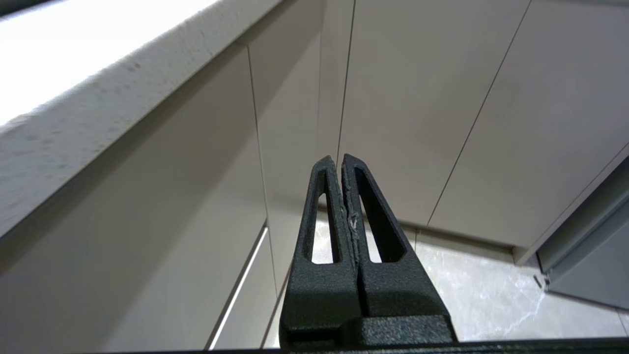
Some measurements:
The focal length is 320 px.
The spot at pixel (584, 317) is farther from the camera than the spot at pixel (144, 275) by 669 mm.
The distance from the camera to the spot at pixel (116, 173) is 215 mm.
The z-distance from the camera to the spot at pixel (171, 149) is 269 mm.
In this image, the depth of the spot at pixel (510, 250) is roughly 1076 mm.
